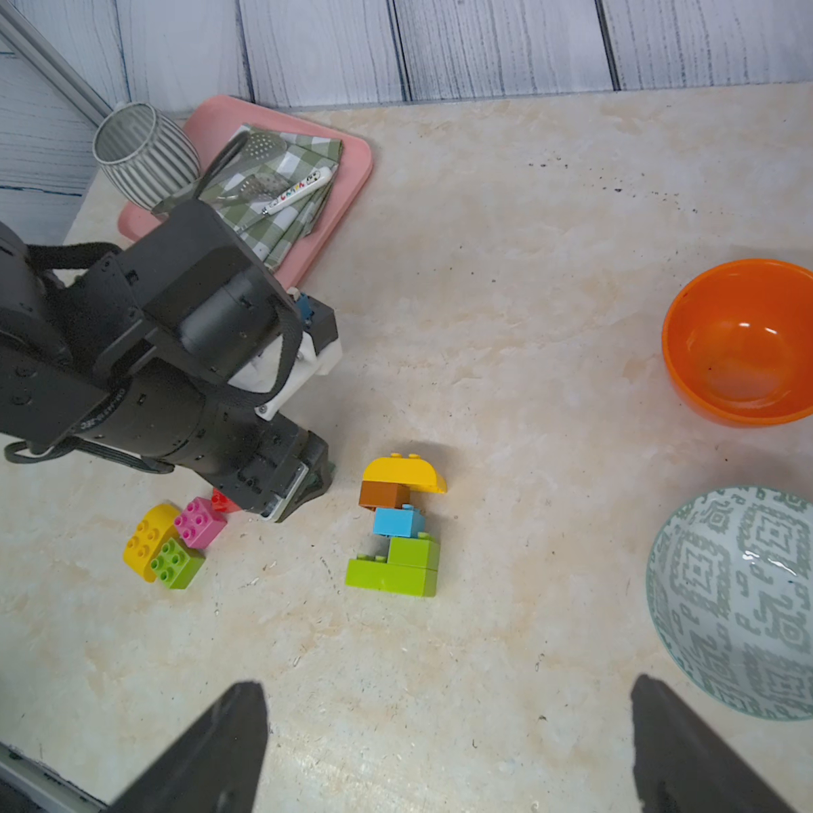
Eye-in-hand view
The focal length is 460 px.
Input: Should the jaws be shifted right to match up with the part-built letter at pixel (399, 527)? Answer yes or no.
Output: no
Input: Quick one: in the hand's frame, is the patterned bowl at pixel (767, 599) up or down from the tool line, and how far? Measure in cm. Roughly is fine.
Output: In the end effector's frame, the vertical correction needed to align with the patterned bowl at pixel (767, 599) is 13 centimeters down.
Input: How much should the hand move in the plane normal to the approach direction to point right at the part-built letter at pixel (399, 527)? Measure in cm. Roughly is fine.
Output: Move the gripper 4 centimeters to the left and 13 centimeters down.
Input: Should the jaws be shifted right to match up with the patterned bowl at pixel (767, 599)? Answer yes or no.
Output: yes
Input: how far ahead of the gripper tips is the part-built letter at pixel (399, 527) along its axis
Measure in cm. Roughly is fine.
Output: 22 centimeters more.
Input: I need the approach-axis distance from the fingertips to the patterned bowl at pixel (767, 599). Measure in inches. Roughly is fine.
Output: 6 inches in the pointing direction.
